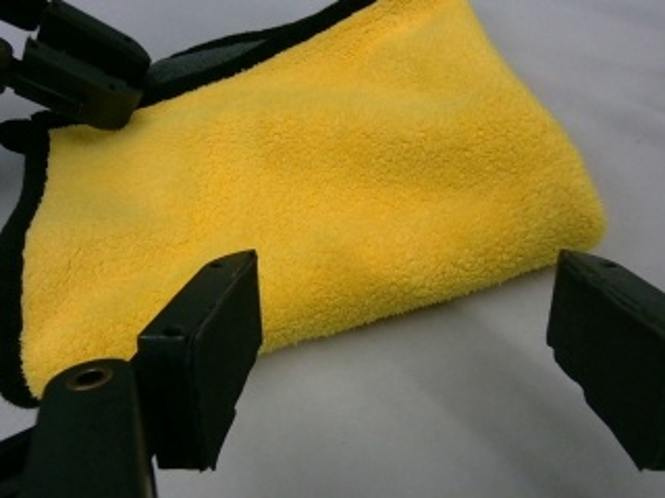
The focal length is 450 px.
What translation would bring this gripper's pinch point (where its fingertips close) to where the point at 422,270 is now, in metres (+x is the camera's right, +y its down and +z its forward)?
(0.011, 0.000, 0.024)

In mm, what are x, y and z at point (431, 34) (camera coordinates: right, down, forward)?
(40, -87, 180)

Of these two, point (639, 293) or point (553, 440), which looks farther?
point (553, 440)

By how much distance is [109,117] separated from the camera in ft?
0.624

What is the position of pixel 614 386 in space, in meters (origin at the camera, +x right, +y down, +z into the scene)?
(0.048, 0.024, 0.074)

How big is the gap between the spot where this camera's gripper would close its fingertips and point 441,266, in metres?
0.029

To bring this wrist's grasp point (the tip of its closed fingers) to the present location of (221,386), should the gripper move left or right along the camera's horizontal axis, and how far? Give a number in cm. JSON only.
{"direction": "left", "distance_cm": 3.5}

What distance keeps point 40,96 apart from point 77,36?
30 millimetres

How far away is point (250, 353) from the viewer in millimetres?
92

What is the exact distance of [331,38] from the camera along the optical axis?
0.653 ft

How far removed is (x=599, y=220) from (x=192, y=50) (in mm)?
202

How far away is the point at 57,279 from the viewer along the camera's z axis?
0.560ft

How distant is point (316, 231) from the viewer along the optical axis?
5.96 inches

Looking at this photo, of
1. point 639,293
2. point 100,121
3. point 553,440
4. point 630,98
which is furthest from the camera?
point 100,121

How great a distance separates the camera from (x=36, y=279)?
0.173 m

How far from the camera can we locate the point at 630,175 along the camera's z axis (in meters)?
0.152

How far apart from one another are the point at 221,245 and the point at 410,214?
0.067 metres

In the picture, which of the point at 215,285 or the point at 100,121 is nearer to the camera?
the point at 215,285

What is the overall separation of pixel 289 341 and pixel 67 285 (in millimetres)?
87

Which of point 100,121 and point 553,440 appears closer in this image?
point 553,440

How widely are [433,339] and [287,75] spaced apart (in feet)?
0.423

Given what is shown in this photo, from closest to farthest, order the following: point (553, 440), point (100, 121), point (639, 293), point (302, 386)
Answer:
point (639, 293), point (553, 440), point (302, 386), point (100, 121)

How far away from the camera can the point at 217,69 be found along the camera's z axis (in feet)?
0.694

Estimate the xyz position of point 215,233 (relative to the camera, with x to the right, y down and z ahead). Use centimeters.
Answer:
(-4.2, -0.6, 16.5)

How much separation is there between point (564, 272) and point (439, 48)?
0.121 metres

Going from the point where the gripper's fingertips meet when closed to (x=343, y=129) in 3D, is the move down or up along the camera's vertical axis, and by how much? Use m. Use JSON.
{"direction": "up", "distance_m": 0.049}

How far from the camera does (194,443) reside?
70 millimetres
